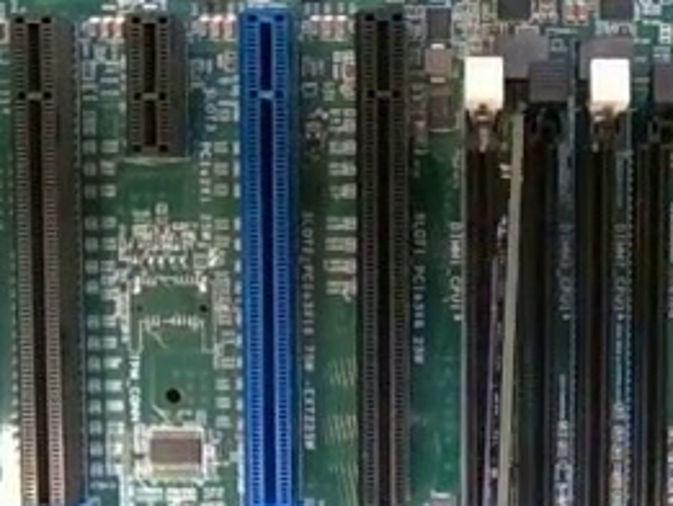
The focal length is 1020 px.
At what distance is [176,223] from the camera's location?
0.630 feet

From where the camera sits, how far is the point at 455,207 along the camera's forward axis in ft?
0.61

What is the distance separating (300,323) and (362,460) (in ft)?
0.09

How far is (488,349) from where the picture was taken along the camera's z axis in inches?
7.34

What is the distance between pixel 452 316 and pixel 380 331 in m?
0.01

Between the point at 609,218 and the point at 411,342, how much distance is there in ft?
0.14

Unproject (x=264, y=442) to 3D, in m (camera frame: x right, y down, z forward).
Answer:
(-0.013, 0.034, 0.184)

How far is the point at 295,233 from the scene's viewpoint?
0.18 meters

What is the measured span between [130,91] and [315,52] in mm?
34

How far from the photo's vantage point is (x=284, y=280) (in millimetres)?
181

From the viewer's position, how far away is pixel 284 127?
7.05 inches

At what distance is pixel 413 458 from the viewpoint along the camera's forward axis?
0.19 metres

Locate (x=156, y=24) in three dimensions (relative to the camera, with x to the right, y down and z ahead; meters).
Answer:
(-0.031, -0.040, 0.180)

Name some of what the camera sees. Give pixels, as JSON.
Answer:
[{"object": "ram", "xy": [511, 344]}]

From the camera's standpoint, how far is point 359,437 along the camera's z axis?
0.18m
